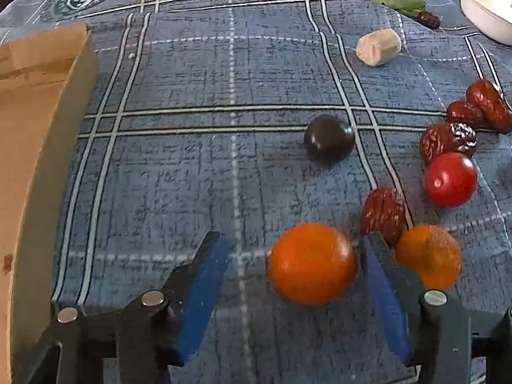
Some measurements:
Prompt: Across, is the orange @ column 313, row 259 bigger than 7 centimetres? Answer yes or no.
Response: No.

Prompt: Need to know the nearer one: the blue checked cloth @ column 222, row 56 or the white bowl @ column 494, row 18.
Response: The blue checked cloth, it seems.

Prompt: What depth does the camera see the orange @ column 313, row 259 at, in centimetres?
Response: Somewhere near 10.4 centimetres.

